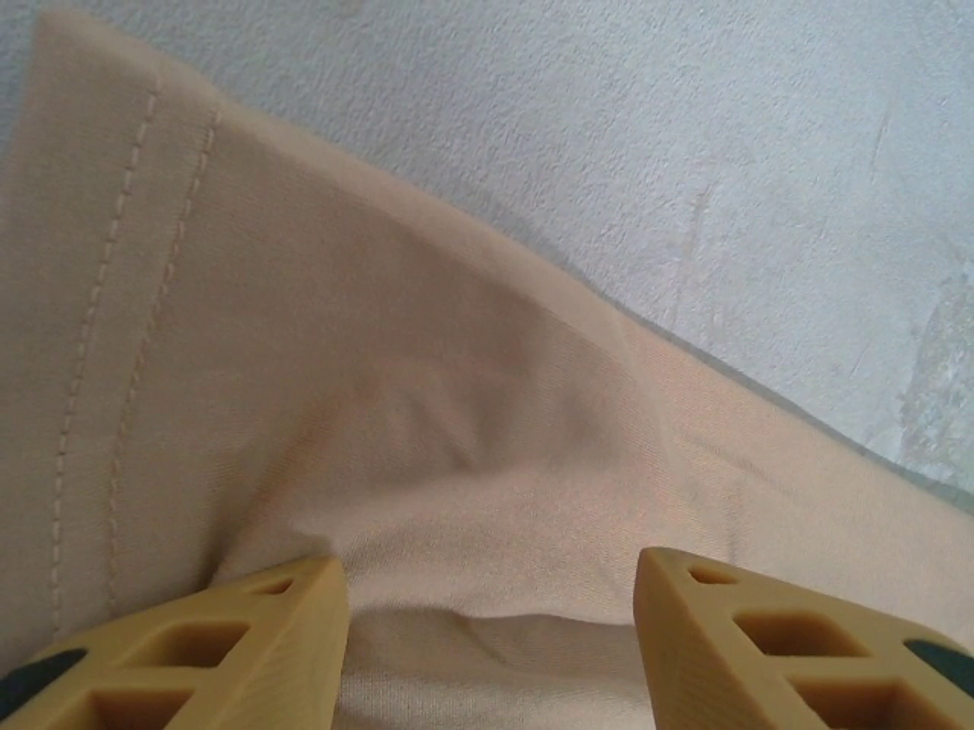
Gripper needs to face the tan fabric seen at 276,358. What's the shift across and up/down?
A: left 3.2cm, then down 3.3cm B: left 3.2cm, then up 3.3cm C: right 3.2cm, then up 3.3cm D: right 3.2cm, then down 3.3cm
B
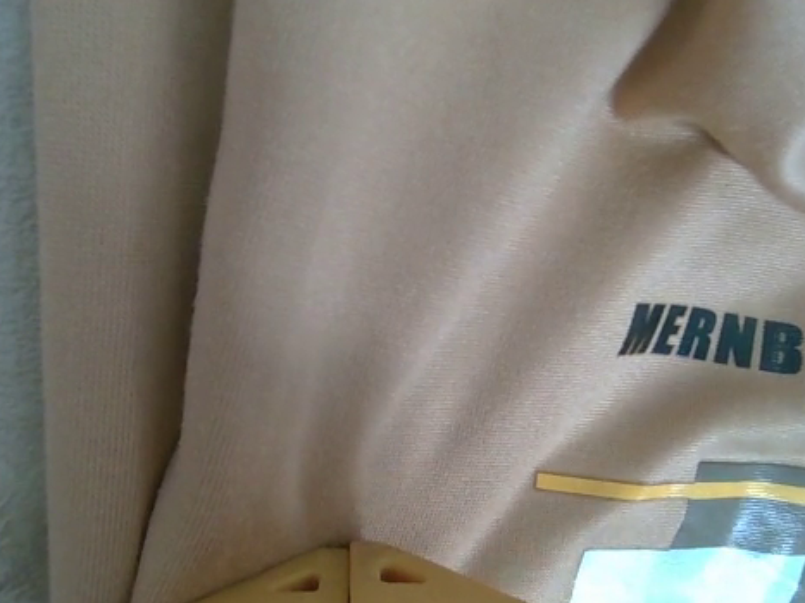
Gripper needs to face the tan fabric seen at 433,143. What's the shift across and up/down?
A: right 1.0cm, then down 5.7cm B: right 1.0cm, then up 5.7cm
B
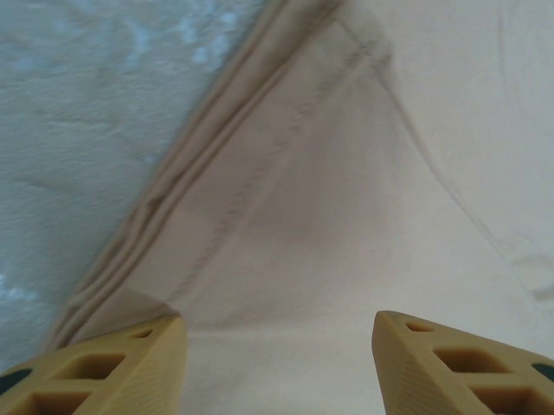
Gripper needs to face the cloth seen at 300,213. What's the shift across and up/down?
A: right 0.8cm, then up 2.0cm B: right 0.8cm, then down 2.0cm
A
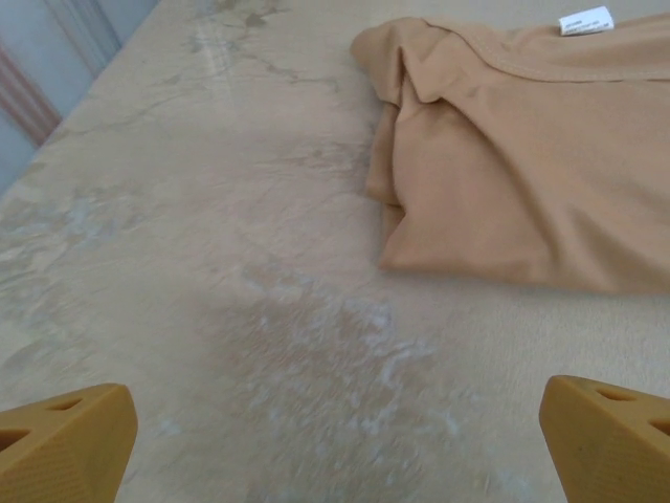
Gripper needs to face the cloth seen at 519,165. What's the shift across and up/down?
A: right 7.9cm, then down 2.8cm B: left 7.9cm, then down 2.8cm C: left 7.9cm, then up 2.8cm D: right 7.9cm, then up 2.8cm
D
